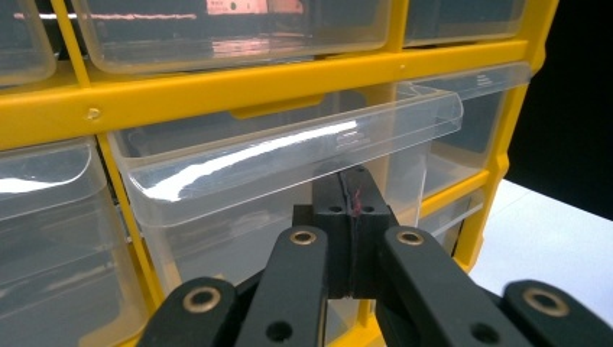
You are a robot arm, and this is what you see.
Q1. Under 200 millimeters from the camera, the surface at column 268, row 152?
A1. Yep.

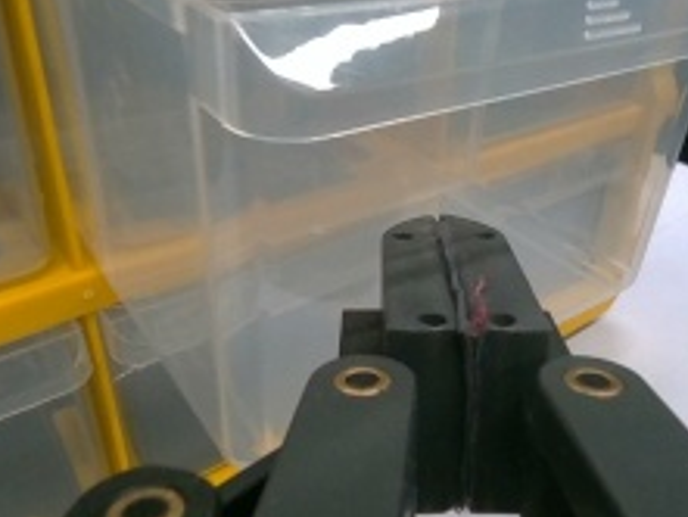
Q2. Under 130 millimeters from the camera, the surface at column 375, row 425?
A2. Yep.

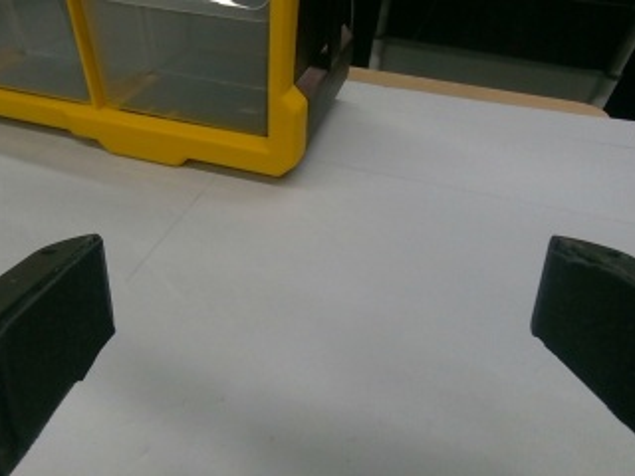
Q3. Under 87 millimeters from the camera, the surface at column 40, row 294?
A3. Yep.

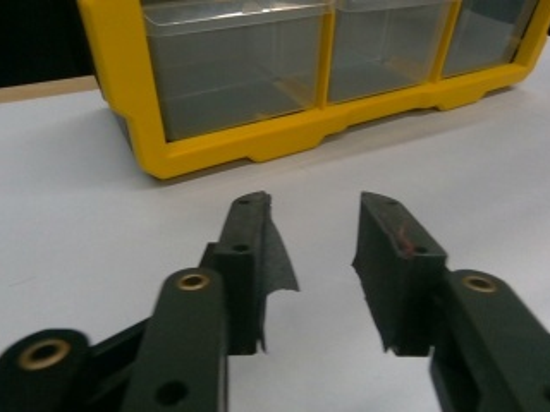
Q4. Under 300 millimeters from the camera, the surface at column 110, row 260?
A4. Yep.

